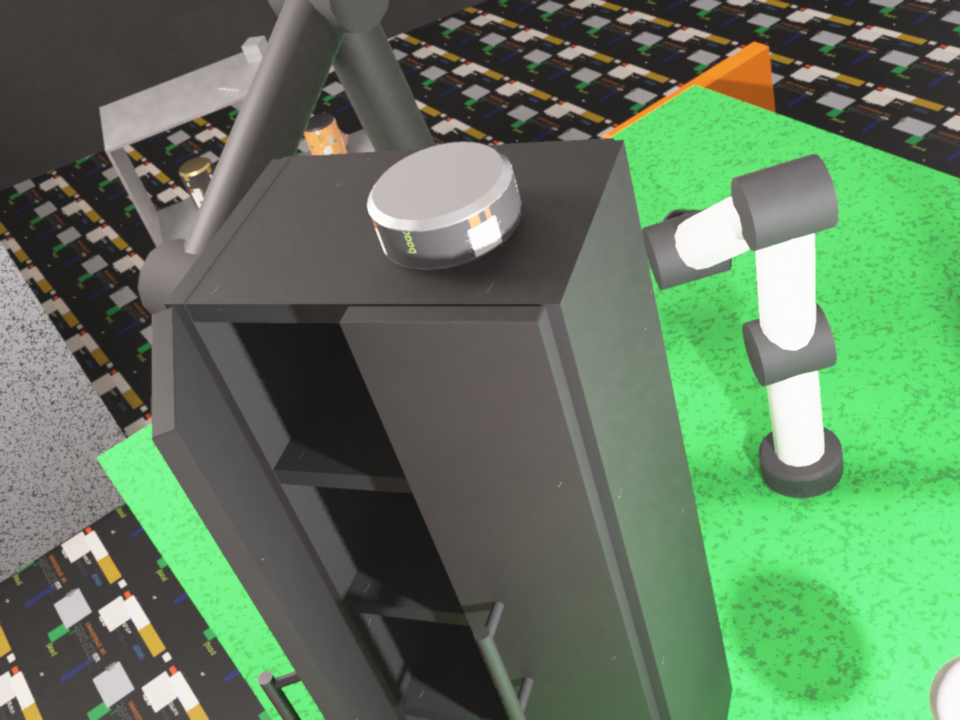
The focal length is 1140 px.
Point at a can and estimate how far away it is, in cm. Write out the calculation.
Position in the image: (445, 206)
Edge pixels: (376, 229), (515, 183)
Apparent size = sqrt((515 - 376)^2 + (229 - 183)^2) = 146 px
Physical size: about 8.2 cm
Distance from the camera = focal length * physical size / apparent size = 1140 * 8.2 / 146 = 64.0 cm
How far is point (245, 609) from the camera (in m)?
1.300
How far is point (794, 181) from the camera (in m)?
0.959
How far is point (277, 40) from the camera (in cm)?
109.6
